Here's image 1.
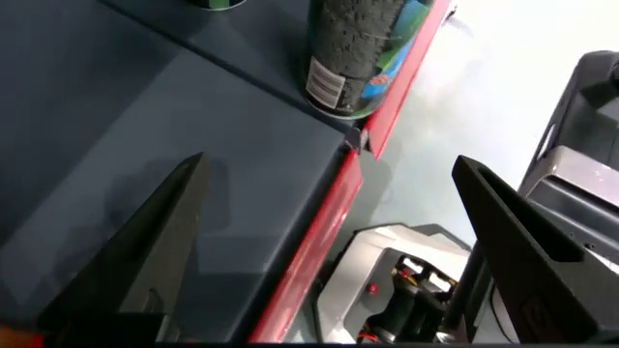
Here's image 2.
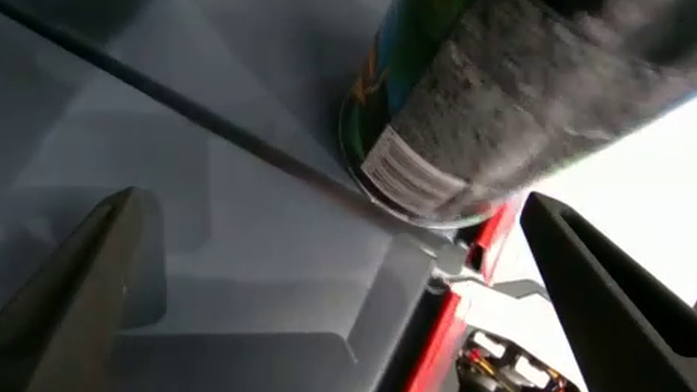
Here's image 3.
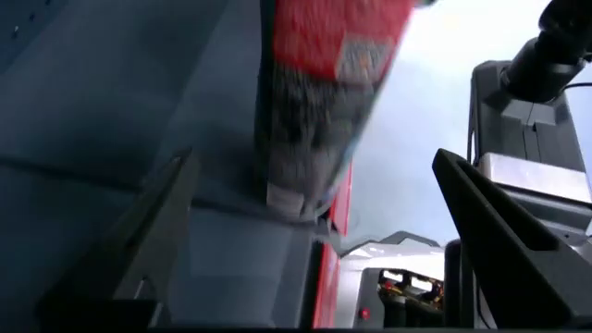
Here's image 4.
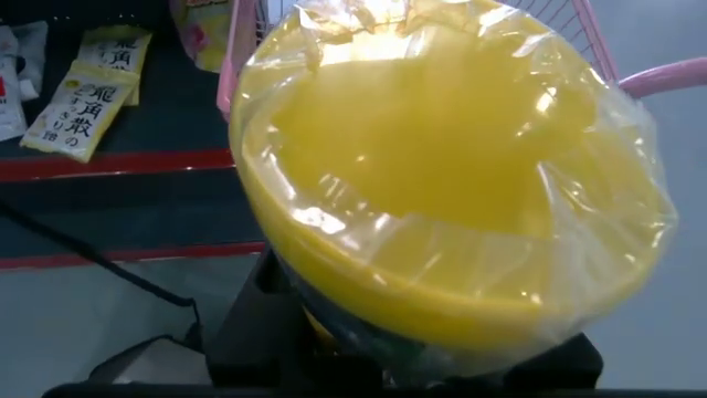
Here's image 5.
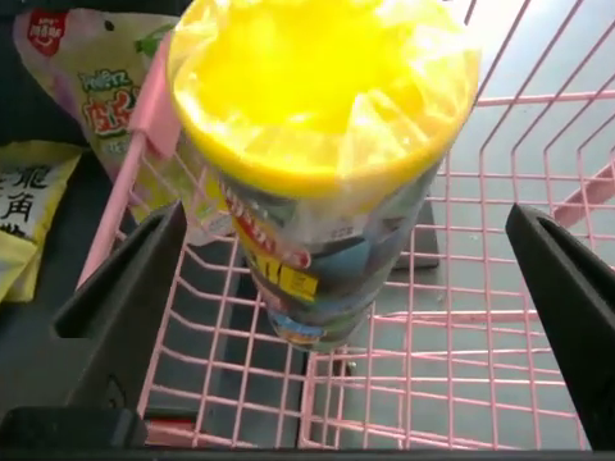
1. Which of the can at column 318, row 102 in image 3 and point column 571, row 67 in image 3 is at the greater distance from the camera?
point column 571, row 67 in image 3
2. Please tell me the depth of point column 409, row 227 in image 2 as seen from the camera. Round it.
18 centimeters
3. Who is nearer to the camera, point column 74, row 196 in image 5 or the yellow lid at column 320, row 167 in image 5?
the yellow lid at column 320, row 167 in image 5
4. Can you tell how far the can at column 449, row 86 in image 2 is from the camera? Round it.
11 centimeters
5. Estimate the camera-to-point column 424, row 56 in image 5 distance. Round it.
9 centimeters
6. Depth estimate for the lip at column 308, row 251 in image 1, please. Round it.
20 centimeters
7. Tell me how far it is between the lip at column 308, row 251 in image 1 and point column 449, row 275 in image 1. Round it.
90 centimeters
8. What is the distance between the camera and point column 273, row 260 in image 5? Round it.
13 centimeters
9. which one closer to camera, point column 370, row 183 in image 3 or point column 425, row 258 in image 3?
point column 425, row 258 in image 3
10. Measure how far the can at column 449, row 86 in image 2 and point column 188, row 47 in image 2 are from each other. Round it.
11 centimeters
